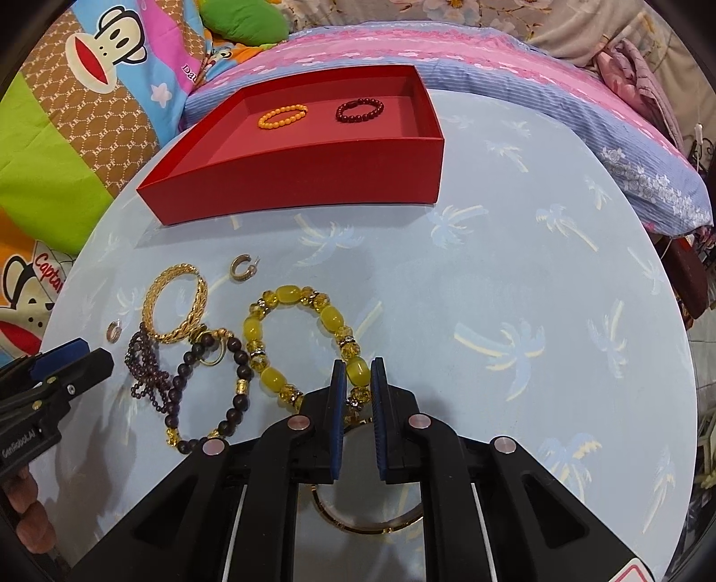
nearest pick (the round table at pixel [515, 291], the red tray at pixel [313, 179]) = The round table.
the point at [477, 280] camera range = 15 cm.
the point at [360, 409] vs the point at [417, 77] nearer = The point at [360, 409].
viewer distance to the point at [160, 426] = 12 cm.
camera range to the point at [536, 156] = 21 cm.
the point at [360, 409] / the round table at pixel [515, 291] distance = 11 cm.
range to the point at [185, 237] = 20 cm.
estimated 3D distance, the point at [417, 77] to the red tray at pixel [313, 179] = 20 cm.
